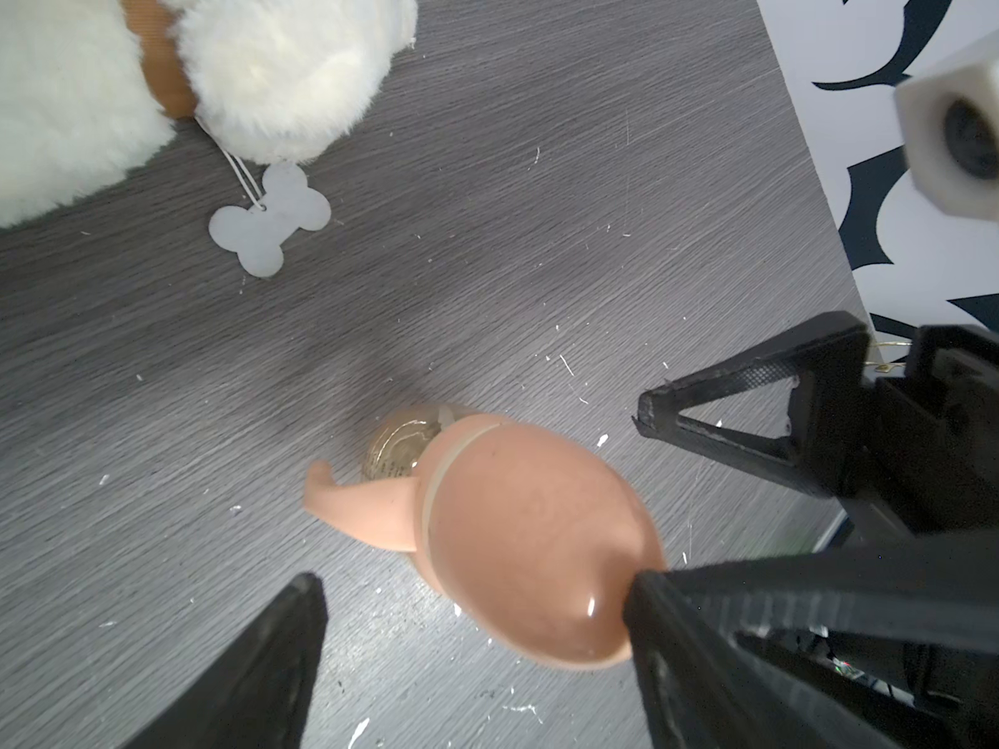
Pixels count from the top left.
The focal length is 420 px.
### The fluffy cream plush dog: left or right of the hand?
Left

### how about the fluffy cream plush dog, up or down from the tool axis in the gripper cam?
Up

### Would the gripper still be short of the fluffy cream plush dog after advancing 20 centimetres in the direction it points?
No

